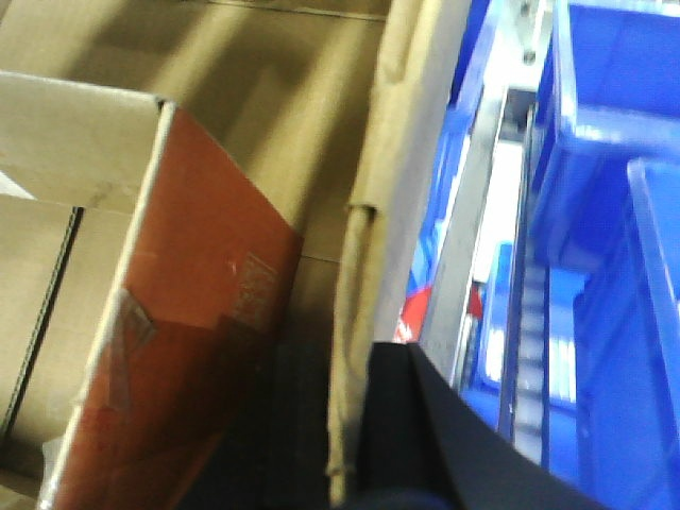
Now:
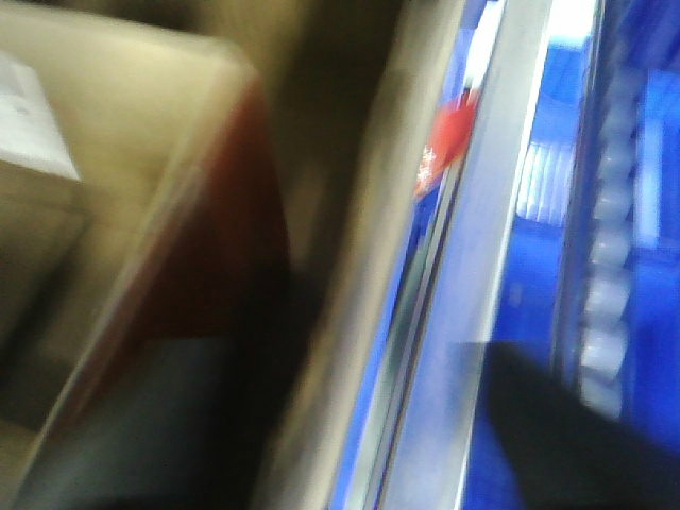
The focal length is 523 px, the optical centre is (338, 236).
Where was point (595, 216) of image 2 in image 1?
[518, 352]
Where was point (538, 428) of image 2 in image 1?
on the gripper
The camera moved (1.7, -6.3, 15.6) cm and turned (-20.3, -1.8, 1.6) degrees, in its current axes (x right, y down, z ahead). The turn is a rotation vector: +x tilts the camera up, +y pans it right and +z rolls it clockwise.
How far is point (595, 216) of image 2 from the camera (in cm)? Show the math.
Match in image 1: (518, 352)
Lens distortion: small
With the camera's turn undone = (518, 352) rotated by (20.3, 1.8, -1.6) degrees = (535, 159)
Shift in x = 535 - 595 = -60 px
Pixels from centre = 535 - 338 = 197 px
Depth = (focal length × move right - pixels from centre × move ahead) / shift = (523 × 1.7 - 197 × 15.6) / (-60) = (889.1 - 3073.2) / (-60) = -2184.1 / (-60) = 36.4 cm
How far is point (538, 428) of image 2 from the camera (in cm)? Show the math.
Match in image 1: it moves with the camera, so can't triangulate
Estimated depth ≈ 9.3 cm
